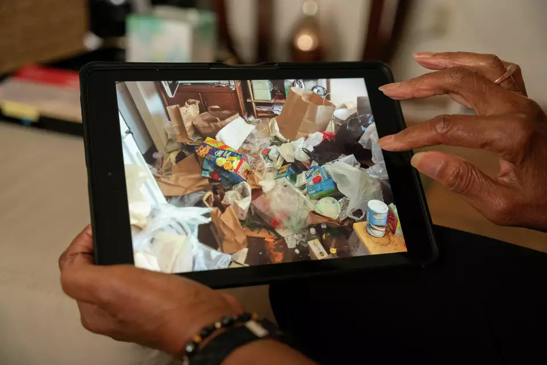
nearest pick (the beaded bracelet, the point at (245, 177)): The beaded bracelet
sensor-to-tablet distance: 40.3 centimetres
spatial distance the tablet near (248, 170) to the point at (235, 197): 2.8 centimetres
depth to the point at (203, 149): 40.2 centimetres
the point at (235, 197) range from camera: 38.7 centimetres
